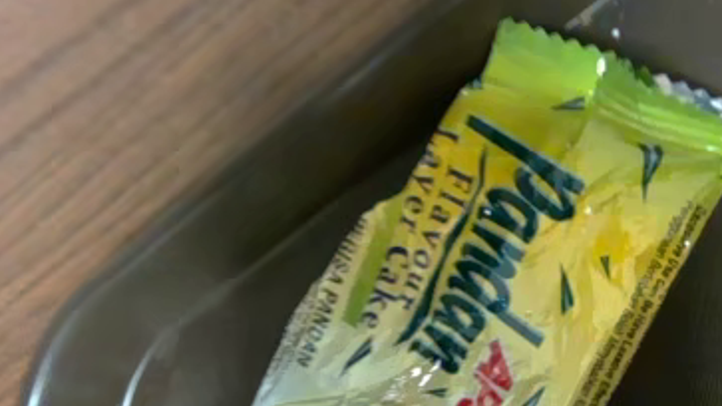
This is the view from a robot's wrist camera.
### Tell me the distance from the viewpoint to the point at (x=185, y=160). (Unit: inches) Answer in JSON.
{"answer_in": 5.9}

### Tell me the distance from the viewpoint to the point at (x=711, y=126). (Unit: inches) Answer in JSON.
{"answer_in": 3.6}

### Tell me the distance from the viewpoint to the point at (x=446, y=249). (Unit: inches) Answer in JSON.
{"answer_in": 4.2}

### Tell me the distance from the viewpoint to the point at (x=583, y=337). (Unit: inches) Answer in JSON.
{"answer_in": 3.8}

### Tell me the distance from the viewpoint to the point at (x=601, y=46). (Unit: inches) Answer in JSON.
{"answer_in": 4.4}

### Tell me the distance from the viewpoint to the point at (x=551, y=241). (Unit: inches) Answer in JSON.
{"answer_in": 3.9}

